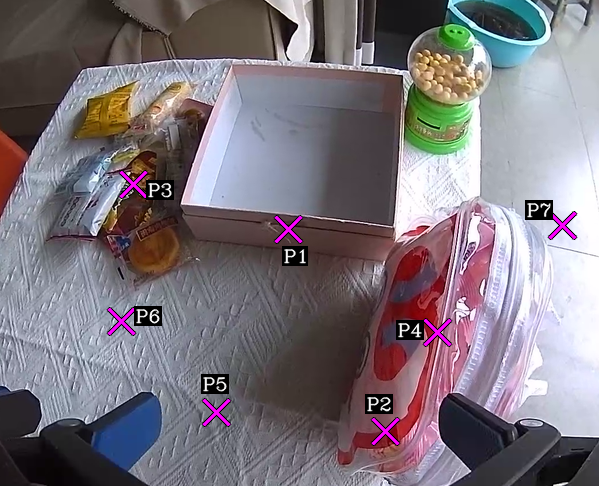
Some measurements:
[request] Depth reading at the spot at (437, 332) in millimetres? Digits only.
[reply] 193
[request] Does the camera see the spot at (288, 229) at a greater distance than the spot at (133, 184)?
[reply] no
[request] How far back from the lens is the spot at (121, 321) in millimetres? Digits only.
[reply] 418
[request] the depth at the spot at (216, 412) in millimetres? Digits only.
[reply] 371
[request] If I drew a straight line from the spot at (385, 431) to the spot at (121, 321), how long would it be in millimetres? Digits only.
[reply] 309
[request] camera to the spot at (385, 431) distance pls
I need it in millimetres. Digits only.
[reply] 220
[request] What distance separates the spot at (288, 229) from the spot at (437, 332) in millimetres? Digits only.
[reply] 220
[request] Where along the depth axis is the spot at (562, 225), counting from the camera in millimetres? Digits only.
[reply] 1024
